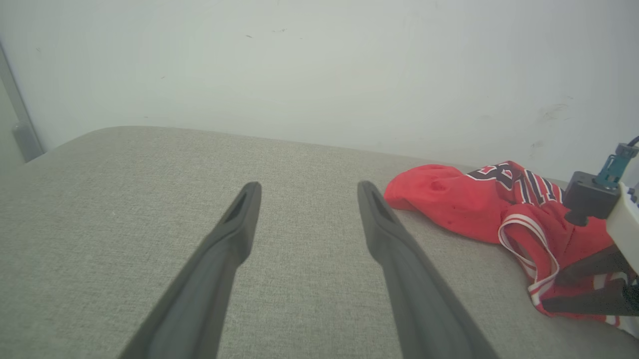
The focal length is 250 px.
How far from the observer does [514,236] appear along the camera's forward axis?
0.879 feet

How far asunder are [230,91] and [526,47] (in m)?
0.74

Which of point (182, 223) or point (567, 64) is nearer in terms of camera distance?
point (182, 223)

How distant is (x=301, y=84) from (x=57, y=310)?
0.57 m

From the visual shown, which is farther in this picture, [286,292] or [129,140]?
[129,140]

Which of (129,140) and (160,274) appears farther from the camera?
(129,140)

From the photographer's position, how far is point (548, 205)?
270 mm

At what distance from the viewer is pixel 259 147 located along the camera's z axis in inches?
16.93

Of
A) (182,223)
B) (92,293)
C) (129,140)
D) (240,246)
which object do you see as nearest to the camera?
(240,246)

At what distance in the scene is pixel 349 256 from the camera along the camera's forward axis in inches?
9.58

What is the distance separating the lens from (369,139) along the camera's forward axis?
69.3 cm

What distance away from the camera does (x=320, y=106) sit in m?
0.64

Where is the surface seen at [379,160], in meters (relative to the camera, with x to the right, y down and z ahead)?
(0.115, -0.021, 0.453)

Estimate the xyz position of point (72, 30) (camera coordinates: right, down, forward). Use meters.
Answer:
(-0.571, -0.329, 0.528)

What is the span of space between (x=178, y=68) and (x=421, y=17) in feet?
1.91

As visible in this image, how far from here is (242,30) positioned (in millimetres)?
544

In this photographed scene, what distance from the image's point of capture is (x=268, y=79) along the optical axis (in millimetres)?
601

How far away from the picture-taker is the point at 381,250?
77 mm

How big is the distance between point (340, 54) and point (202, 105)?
373 millimetres

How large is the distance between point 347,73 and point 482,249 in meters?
0.48

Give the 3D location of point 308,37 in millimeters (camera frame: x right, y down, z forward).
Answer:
(-22, -309, 556)

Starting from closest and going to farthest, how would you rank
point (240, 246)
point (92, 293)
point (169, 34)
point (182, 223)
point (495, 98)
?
point (240, 246), point (92, 293), point (182, 223), point (169, 34), point (495, 98)

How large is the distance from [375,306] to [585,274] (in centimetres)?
20.6
